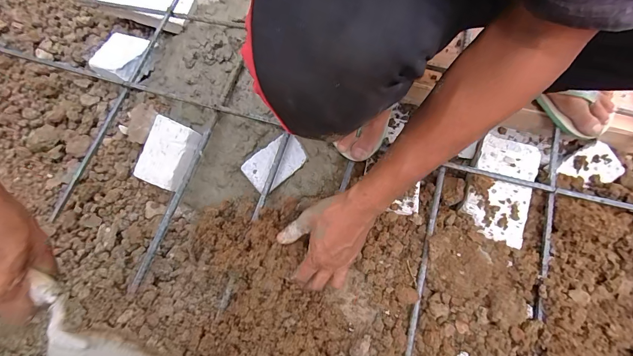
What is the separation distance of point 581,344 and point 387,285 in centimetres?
26.4

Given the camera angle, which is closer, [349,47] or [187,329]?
[349,47]

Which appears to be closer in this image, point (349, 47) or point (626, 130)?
point (349, 47)

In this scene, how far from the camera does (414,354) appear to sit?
1.534 ft

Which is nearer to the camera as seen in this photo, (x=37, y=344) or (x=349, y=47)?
(x=349, y=47)

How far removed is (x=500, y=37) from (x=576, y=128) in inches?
14.89

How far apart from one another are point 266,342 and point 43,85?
68.5cm

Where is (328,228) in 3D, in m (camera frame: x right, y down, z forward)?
(0.016, 0.063, 0.404)

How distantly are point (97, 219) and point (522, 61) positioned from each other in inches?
26.40

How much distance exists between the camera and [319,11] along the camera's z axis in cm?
18.5

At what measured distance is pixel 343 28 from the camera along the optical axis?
182 millimetres

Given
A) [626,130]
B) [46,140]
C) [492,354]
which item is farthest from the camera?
[46,140]

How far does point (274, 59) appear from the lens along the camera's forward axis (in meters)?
0.207

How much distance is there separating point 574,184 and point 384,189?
1.394 feet

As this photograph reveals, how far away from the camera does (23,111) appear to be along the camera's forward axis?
65.3 cm

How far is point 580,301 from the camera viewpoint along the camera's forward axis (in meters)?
0.463

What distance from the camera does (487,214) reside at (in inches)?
20.73

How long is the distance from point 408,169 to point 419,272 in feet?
0.728

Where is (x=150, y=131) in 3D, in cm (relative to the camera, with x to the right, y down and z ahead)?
(-31.2, -8.8, 61.8)

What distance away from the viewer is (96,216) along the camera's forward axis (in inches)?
23.22

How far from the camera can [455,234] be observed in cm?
52.1

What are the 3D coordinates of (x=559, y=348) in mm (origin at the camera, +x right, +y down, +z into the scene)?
(326, 228, 435)

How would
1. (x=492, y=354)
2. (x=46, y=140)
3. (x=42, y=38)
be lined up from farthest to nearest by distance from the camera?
(x=42, y=38) → (x=46, y=140) → (x=492, y=354)
